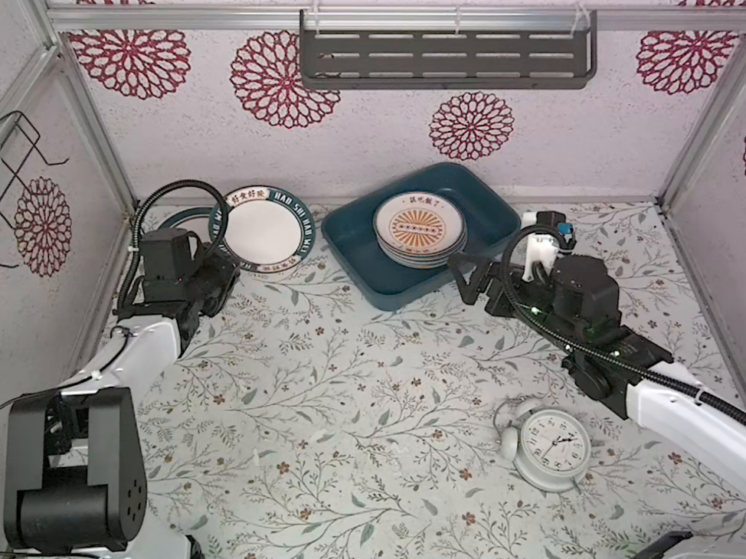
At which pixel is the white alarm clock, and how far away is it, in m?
(549, 448), 0.851 m
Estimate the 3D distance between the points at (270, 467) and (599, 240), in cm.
78.4
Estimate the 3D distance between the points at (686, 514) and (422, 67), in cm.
80.0
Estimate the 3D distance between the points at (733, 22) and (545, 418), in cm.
73.3
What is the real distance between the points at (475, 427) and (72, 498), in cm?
62.1
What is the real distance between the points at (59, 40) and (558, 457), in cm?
105.1
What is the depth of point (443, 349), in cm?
101.3
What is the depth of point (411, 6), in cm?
95.0
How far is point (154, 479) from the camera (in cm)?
86.4
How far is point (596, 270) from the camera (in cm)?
61.4
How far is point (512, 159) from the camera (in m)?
1.227
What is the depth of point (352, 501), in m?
0.846
